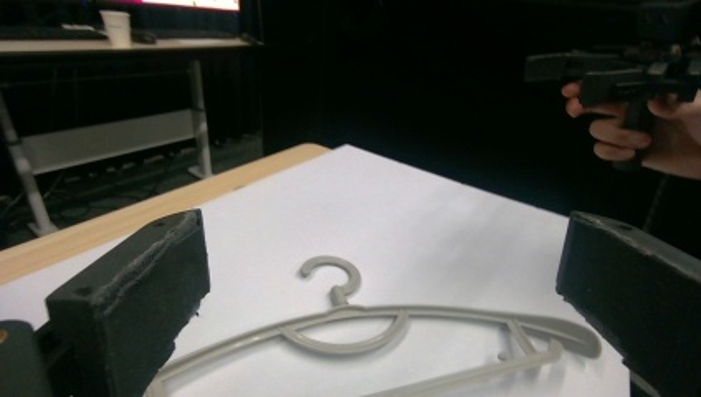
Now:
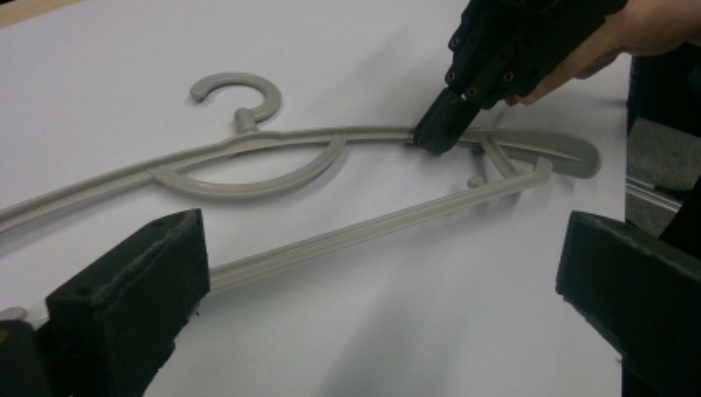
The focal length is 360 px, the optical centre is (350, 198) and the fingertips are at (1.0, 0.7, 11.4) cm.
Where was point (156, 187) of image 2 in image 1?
[280, 340]
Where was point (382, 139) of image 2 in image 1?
[434, 316]
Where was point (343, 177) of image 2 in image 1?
[407, 343]
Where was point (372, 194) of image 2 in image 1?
[429, 359]
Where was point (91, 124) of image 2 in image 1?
[236, 290]
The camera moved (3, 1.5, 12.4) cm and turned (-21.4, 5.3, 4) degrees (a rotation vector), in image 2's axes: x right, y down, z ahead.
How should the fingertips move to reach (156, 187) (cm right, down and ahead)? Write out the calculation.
Same point in image 1: (280, 340)
Lens distortion: small
With the camera's turn undone = (280, 340) rotated by (21.4, -5.3, -4) degrees = (256, 205)
Shift in x = 256 - 156 = 100 px
Pixels from centre = 256 - 350 = -94 px
Depth = (focal length × move right - pixels from centre × move ahead) / shift = (360 × 3 - (-94) × 12.4) / 100 = (1080 - (-1165.6)) / 100 = 2245.6 / 100 = 22.5 cm
Right of the camera = (x - centre x) × depth / focal length = (156 - 350) × 22.5 / 360 = -12.1 cm
Down from the camera = (y - centre y) × depth / focal length = (187 - 198) × 22.5 / 360 = -0.7 cm
Offset = (right, down, depth) - fingertips = (-12.1, -0.7, 22.5) - (1.0, 0.7, 11.4) = (-13.1, -1.4, 11.1) cm
Between the fingers? no
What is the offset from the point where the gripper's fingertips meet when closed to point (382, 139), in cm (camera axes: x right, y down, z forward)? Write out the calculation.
Same point in image 1: (434, 316)
Lens distortion: small
With the camera's turn undone = (434, 316) rotated by (21.4, -5.3, -4) degrees = (399, 172)
Shift in y = 172 - 139 = 33 px
Pixels from centre = 172 - 198 = -26 px
Depth = (focal length × move down - pixels from centre × move ahead) / shift = (360 × 1.5 - (-26) × 12.4) / 33 = (540 - (-322.4)) / 33 = 862.4 / 33 = 26.1 cm
Right of the camera = (x - centre x) × depth / focal length = (382 - 350) × 26.1 / 360 = 2.3 cm
Down from the camera = (y - centre y) × depth / focal length = (139 - 198) × 26.1 / 360 = -4.3 cm
Offset = (right, down, depth) - fingertips = (2.3, -4.3, 26.1) - (1.0, 0.7, 11.4) = (1.3, -5.0, 14.7) cm
Between the fingers? no
